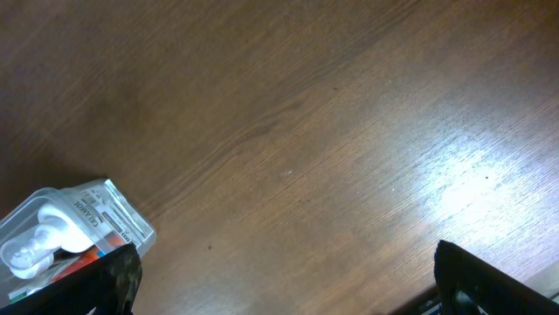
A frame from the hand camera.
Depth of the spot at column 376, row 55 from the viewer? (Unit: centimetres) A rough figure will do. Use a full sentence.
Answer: Along the camera's viewing axis, the spot at column 376, row 55 is 34 cm out.
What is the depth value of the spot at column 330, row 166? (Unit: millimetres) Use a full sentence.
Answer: Relative to the camera, the spot at column 330, row 166 sits at a depth of 367 mm.
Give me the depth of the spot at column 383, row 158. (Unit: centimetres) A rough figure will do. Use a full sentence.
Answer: The spot at column 383, row 158 appears at a camera distance of 36 cm.
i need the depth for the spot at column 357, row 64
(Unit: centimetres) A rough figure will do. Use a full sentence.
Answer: The range from the camera to the spot at column 357, row 64 is 34 cm.
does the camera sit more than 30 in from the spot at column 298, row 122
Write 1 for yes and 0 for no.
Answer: 0
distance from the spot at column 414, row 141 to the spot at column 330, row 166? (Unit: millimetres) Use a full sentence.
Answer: The spot at column 330, row 166 lies at a distance from the spot at column 414, row 141 of about 110 mm.
